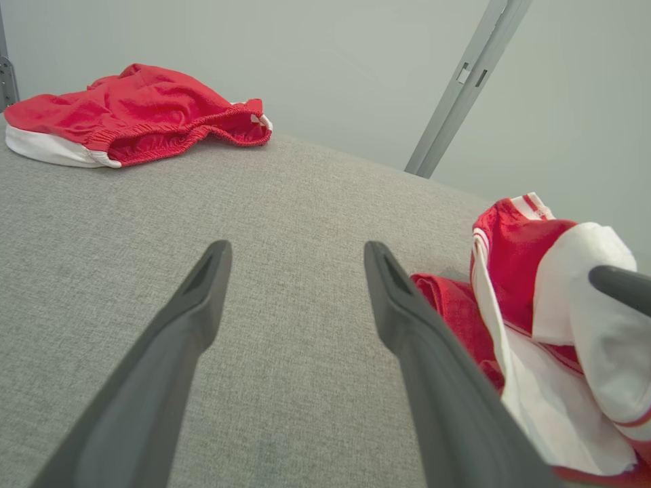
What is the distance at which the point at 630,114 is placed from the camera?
66.3 centimetres

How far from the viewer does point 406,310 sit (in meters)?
0.085

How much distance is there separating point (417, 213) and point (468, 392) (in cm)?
30.5

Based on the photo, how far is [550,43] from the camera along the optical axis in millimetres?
597

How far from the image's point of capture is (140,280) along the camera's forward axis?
0.189 meters

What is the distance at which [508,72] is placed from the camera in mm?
629

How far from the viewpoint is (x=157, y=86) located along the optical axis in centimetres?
32.2

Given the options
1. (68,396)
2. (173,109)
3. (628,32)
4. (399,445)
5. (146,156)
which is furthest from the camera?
(628,32)

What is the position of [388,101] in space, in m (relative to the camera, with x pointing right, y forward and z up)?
(0.126, 0.678, 0.288)

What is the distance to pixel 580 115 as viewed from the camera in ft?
2.198

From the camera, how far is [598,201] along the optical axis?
0.781 meters

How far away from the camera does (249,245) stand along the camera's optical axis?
0.789 ft

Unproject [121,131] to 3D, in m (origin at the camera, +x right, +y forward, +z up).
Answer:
(-0.166, 0.251, 0.092)

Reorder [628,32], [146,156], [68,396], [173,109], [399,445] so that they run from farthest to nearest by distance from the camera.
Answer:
[628,32]
[173,109]
[146,156]
[399,445]
[68,396]

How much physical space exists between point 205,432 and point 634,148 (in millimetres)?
915

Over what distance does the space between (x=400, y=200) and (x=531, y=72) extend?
47.3 cm

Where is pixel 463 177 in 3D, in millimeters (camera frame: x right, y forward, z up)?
(299, 758, 147)

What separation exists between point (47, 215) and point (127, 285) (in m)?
0.083

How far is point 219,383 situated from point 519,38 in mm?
722

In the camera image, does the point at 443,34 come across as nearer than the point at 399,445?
No

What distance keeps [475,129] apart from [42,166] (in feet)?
2.353

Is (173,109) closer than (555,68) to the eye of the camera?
Yes
